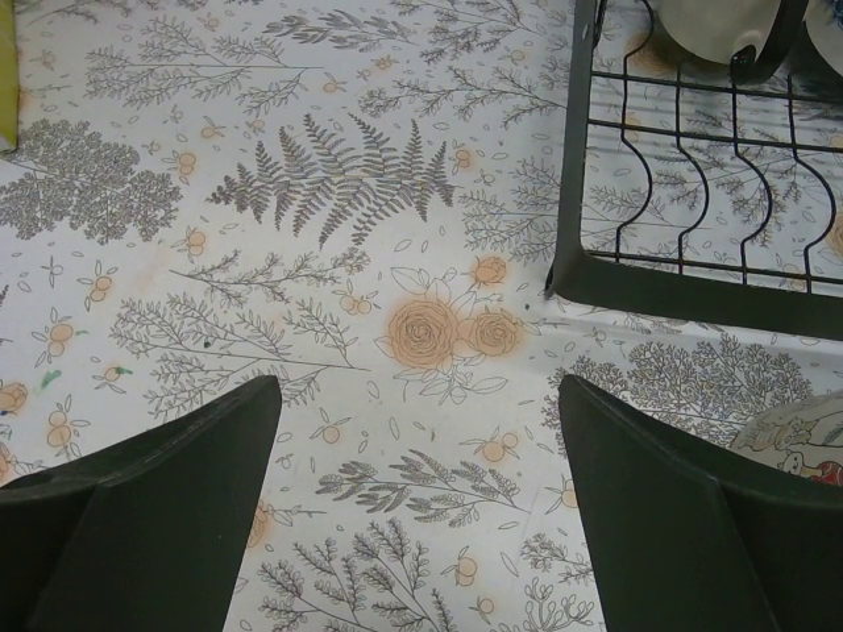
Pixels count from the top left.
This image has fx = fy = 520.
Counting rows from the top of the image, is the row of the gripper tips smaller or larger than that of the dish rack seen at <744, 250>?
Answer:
Larger.
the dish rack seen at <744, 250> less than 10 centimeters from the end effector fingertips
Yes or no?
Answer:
No.
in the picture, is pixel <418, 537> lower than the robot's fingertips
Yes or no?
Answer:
Yes.
